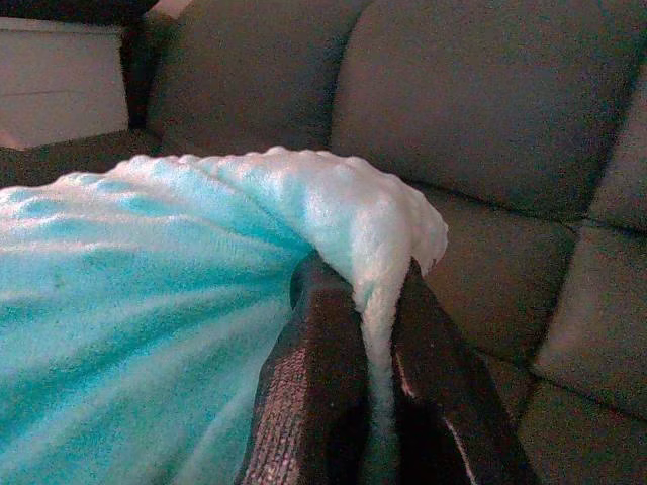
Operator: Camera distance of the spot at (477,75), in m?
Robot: 0.661
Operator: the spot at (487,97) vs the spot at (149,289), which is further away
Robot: spot at (487,97)
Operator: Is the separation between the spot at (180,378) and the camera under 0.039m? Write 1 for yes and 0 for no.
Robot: 0
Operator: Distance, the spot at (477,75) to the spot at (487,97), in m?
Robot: 0.041
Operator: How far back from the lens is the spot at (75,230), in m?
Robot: 0.104
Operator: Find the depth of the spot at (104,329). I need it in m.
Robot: 0.084
